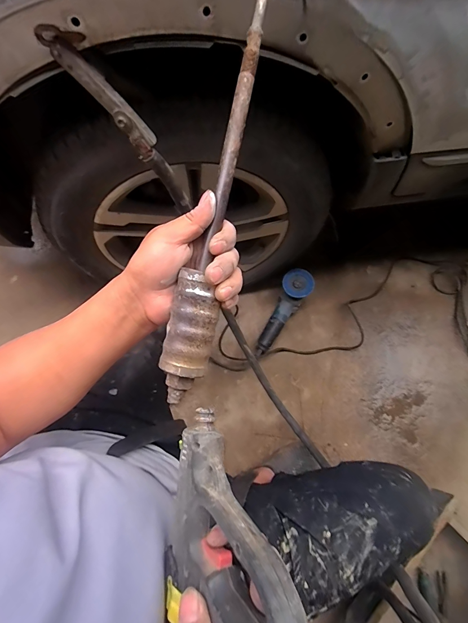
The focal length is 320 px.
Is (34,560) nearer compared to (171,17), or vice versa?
(34,560)

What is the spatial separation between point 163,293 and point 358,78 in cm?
43.7

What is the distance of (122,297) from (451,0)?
530 millimetres

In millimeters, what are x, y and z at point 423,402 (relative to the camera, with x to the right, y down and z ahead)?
(624, 299, 1051)

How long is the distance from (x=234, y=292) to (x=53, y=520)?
0.238 meters

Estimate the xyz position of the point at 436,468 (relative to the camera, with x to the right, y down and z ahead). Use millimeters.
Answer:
(653, 509, 1033)

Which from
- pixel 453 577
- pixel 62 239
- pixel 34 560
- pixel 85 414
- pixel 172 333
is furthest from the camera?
pixel 453 577

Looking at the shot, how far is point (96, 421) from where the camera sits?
50.8cm

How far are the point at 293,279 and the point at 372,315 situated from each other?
0.335 m

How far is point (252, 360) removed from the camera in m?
0.933

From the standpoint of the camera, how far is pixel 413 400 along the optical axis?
1.047 meters

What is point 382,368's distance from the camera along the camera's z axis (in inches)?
42.83

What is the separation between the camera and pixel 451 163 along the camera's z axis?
2.188 ft

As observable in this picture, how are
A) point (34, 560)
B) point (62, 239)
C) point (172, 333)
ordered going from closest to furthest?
point (34, 560), point (172, 333), point (62, 239)

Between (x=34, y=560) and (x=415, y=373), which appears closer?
(x=34, y=560)

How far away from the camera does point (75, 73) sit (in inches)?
15.62

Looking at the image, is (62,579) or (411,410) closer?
(62,579)

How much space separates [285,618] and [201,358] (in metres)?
0.195

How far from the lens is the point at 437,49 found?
434 mm

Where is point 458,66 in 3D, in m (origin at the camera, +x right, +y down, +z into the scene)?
(0.325, -0.356, 0.464)

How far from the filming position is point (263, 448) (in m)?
1.017

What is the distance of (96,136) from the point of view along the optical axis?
1.728 ft

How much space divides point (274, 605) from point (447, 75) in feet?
2.180
